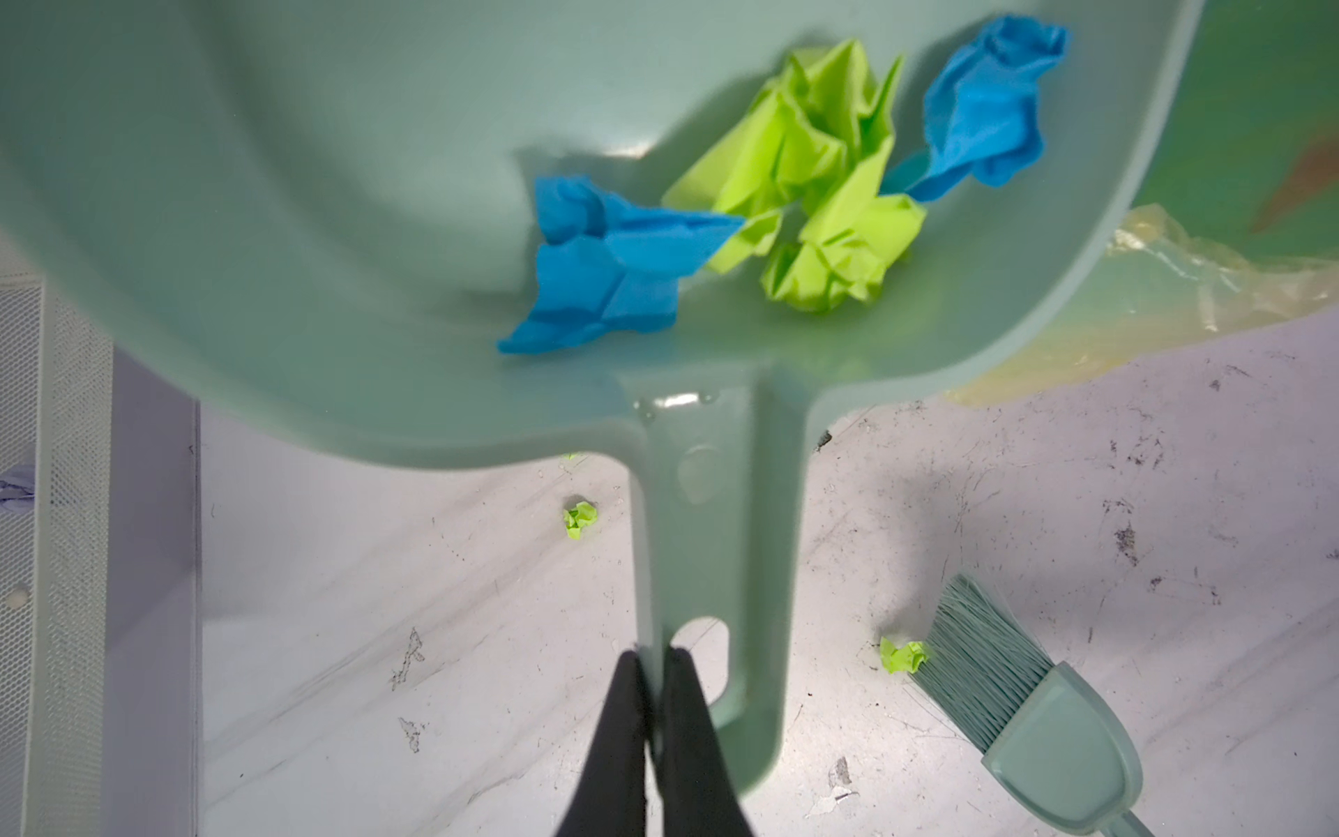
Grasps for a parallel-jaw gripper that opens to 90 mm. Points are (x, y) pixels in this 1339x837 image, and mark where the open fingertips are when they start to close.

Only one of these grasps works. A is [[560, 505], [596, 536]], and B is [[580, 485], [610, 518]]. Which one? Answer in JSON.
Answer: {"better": "A", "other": "slips"}

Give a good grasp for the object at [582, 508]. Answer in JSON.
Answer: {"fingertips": [[562, 499], [598, 538]]}

